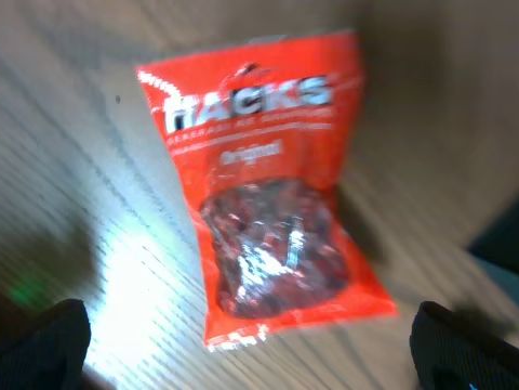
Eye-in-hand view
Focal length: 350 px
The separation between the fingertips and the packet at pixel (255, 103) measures 11.4 cm.
